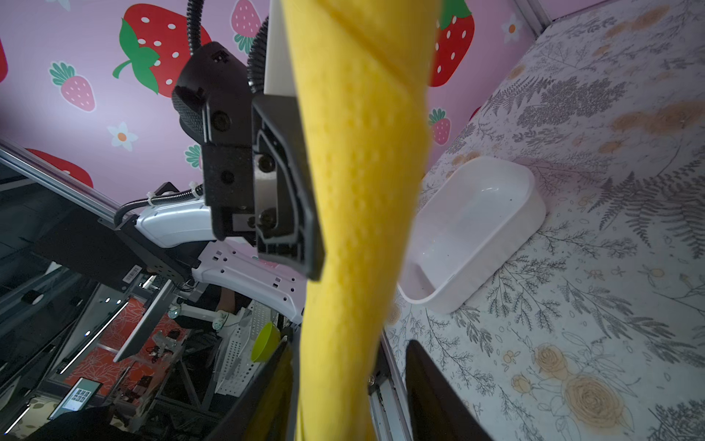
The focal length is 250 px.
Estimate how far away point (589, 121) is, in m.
0.369
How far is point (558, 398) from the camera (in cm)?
23.7
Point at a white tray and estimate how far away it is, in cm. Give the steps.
Pixel: (483, 213)
Edge pixels: (431, 198), (500, 267)
Apparent size = √((500 − 431)² + (267 − 198)²) = 98 px
Actual size ≈ 15.9 cm
Distance = focal length × actual size / apparent size = 250 × 15.9 / 98 = 40.6 cm
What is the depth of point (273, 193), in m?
0.106
